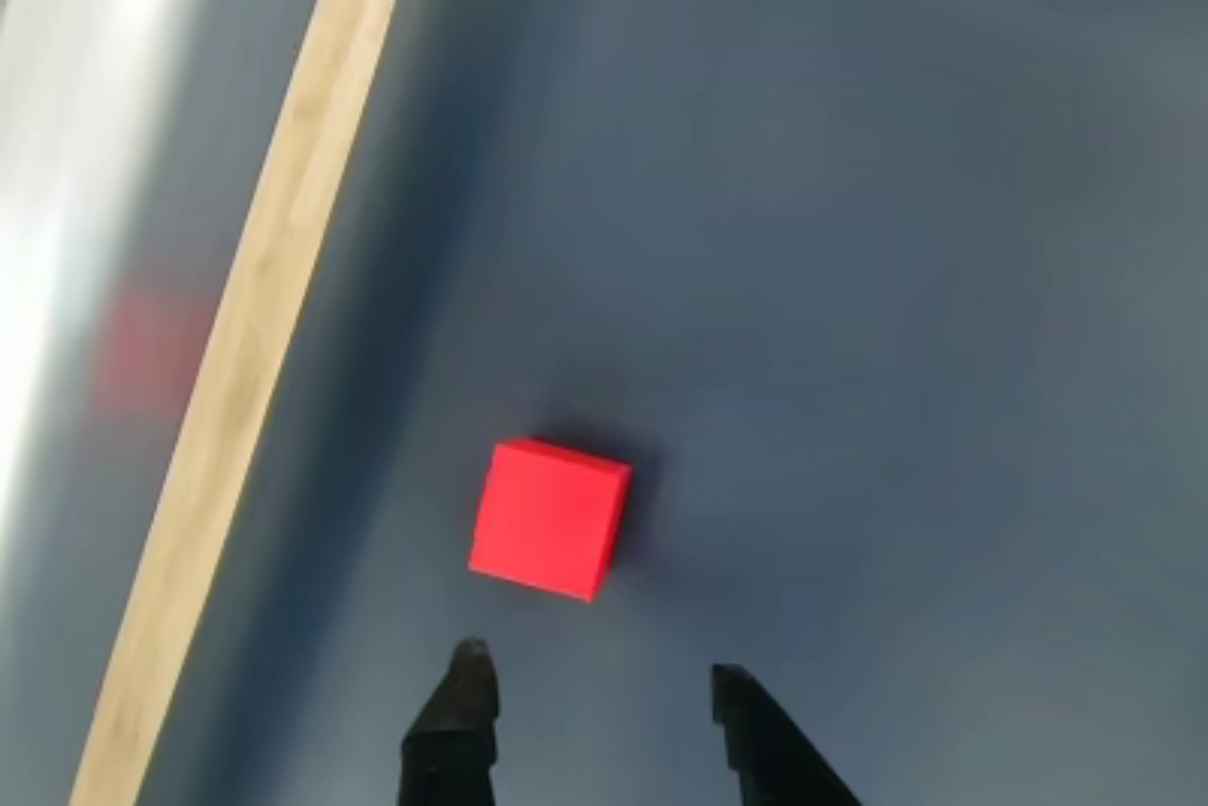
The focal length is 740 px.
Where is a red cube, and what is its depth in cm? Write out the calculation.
Pixel: (551, 502)
Endpoints: (480, 500), (615, 534)
Apparent size = √((615 − 480)² + (534 − 500)²) = 139 px
Physical size ≈ 3.3 cm
Distance = focal length × physical size / apparent size = 740 × 3.3 / 139 = 17.6 cm
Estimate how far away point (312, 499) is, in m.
0.20
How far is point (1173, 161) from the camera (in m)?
0.17
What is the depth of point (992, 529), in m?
0.18
